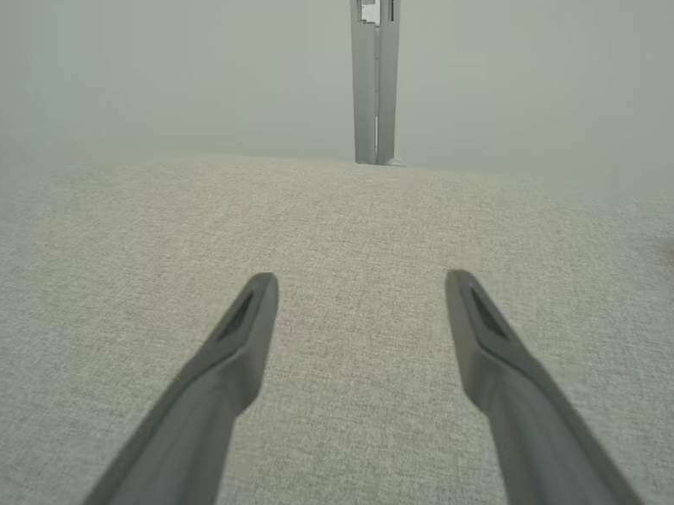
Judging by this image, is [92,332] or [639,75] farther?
[639,75]

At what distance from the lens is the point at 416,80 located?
687 mm

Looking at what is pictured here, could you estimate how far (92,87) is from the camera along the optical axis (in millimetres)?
836

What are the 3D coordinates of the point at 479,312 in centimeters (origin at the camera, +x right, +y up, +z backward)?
(3.1, -1.3, -9.1)

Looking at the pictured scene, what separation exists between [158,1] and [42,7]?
251 mm

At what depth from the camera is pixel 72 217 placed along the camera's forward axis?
0.362 metres

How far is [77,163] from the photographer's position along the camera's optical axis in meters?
0.480

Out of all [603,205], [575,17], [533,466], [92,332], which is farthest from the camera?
[575,17]

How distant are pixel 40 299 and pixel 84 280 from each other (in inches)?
1.10

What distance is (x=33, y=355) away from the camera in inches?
9.43

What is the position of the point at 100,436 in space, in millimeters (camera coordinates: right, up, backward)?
(-112, -87, -199)

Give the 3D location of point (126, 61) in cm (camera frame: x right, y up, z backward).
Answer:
(-39.5, 35.9, -78.6)

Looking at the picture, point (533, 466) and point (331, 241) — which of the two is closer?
point (533, 466)

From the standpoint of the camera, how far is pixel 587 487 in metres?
0.057

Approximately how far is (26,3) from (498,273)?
0.974 meters

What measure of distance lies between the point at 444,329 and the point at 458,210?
0.144 meters

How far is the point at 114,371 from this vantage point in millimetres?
227

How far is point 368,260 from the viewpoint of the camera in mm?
292

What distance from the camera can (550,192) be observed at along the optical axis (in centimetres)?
38.8

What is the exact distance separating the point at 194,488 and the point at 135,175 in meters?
0.431

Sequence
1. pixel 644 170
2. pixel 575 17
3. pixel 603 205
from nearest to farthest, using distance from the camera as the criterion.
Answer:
pixel 603 205 < pixel 575 17 < pixel 644 170

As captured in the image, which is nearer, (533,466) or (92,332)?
(533,466)

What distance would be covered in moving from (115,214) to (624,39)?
0.688m
